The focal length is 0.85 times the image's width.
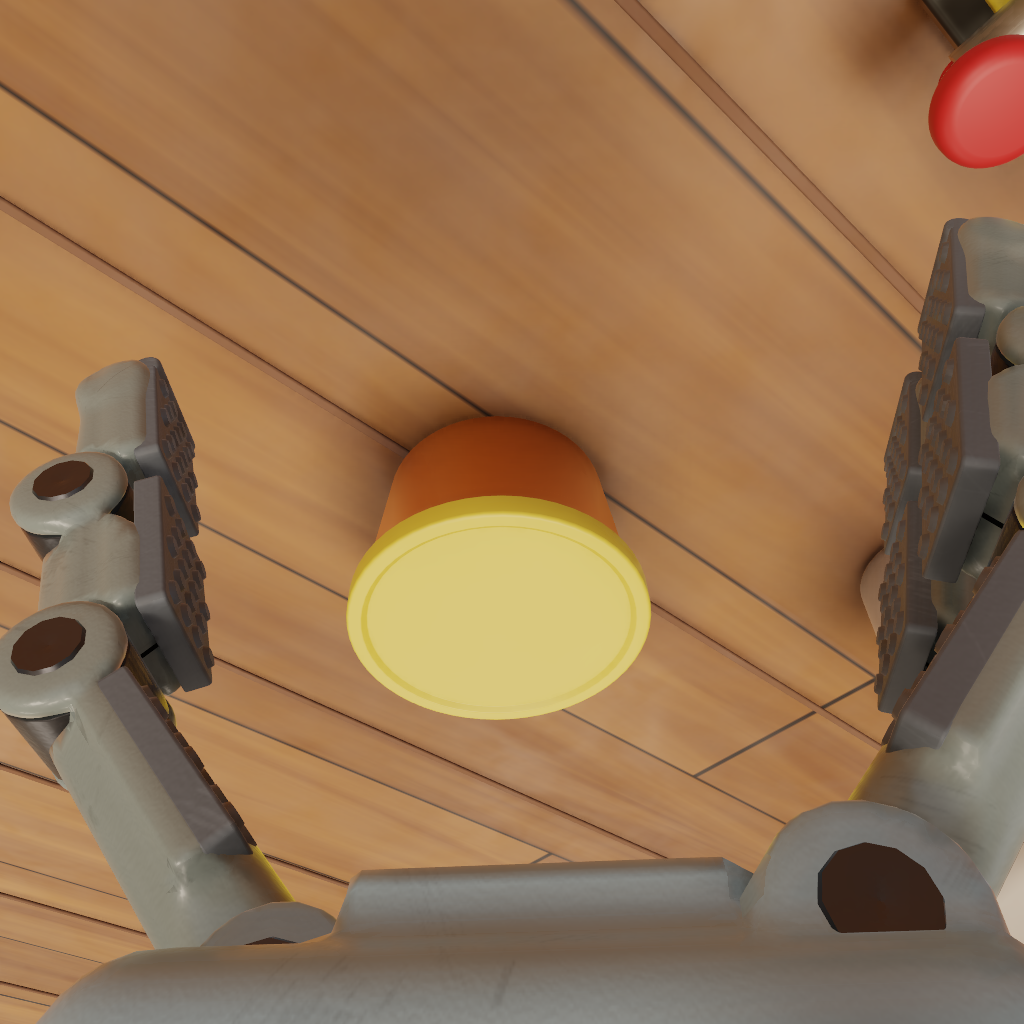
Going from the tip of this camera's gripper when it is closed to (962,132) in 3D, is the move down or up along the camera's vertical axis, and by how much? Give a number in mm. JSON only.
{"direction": "up", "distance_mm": 64}

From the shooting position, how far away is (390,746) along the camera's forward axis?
0.479 m

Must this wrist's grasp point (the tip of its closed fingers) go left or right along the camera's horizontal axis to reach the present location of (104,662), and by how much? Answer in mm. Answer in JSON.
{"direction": "left", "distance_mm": 48}

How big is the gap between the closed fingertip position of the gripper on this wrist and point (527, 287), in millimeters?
158

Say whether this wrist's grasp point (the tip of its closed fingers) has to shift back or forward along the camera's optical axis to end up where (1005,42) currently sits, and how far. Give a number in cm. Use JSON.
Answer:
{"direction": "forward", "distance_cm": 4.7}

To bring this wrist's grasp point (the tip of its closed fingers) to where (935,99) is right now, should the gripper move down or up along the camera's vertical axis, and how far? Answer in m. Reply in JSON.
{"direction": "up", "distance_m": 0.072}

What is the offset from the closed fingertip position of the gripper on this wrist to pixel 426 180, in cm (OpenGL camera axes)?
(-3.0, 7.9, -12.4)

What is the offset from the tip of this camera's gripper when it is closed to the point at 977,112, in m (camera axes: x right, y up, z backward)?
(0.101, 0.068, -0.054)

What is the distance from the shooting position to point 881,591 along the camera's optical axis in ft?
0.422

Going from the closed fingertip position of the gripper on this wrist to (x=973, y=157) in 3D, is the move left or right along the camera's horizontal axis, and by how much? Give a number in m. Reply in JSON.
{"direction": "right", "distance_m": 0.103}

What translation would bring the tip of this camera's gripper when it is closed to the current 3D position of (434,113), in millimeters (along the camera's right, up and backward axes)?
(-26, 93, -111)

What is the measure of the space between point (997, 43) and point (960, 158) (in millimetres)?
24

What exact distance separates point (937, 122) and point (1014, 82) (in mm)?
16

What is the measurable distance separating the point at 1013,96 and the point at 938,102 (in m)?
0.015

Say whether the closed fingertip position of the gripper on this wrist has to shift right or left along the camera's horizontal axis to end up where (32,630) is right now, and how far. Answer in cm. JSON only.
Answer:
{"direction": "left", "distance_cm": 5.7}

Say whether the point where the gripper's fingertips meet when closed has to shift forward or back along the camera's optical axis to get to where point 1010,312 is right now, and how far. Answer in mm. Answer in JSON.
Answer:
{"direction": "back", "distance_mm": 38}

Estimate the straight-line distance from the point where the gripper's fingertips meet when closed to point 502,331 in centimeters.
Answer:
16.5

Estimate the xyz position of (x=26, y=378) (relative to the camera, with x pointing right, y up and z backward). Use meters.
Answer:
(-0.175, 0.048, -0.318)

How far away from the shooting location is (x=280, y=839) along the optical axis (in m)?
0.550

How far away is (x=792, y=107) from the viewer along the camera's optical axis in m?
0.254
